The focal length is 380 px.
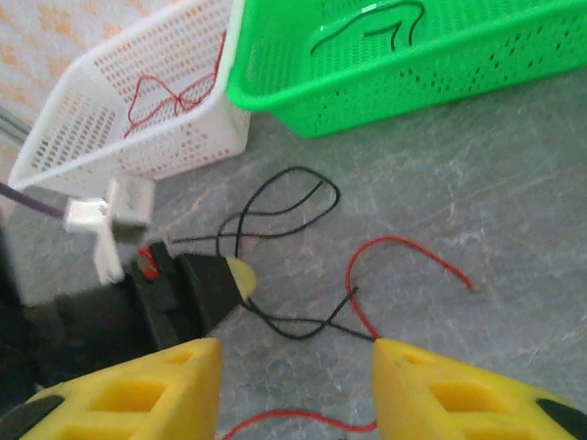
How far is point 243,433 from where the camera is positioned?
0.308 m

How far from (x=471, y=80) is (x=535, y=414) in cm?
33.1

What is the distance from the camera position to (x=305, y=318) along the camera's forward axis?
12.96 inches

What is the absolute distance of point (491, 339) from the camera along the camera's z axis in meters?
0.260

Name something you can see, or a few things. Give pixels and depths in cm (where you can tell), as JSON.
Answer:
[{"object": "red wire", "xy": [396, 240]}, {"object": "green basket", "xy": [371, 9], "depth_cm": 48.2}]

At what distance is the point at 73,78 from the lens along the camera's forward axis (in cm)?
60.8

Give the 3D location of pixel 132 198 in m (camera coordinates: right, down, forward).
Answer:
(-0.112, -0.015, 0.266)

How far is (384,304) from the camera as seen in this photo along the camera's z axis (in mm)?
305

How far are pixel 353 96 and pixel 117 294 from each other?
0.251 metres

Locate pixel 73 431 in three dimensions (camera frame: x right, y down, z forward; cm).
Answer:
(-3.3, 3.2, 5.8)

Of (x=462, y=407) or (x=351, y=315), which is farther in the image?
(x=351, y=315)

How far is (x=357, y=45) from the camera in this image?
1.526 feet

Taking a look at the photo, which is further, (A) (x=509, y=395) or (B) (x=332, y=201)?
(B) (x=332, y=201)

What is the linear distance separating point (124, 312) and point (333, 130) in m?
0.272

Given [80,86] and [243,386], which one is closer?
[243,386]

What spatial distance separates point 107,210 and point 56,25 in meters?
0.510

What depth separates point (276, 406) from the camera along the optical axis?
0.306m

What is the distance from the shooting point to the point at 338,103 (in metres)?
0.354
